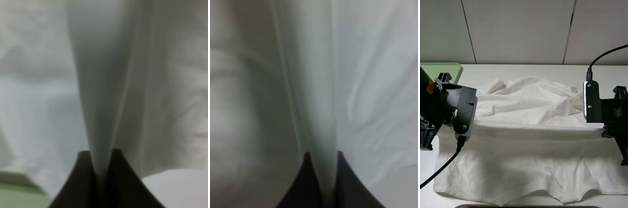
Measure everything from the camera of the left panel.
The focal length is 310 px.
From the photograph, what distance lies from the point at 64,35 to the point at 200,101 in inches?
3.75

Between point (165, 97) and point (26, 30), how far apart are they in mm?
101

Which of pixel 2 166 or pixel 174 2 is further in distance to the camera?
pixel 2 166

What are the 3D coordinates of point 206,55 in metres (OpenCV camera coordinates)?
(0.060, -0.028, 0.188)

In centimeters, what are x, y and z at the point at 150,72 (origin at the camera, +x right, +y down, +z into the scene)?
(3.0, -2.0, 20.0)

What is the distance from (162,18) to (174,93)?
48mm

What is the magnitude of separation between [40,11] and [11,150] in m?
0.12

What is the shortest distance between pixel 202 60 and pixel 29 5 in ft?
0.36

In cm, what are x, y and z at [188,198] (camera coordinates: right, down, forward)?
(6.0, 6.8, 23.3)

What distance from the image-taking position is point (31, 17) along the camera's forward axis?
197 millimetres

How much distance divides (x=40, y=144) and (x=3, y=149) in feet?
0.11

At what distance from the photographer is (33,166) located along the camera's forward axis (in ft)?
0.82

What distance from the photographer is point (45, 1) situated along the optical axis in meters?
0.19

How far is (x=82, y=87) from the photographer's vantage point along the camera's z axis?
21.4 cm

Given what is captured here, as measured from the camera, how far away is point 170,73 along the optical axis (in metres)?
0.20

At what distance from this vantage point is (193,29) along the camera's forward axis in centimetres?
18.3

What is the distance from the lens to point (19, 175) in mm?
257

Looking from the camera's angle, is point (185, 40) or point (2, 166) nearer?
point (185, 40)

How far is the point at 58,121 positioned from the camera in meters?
0.23

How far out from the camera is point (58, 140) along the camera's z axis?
23.4 centimetres
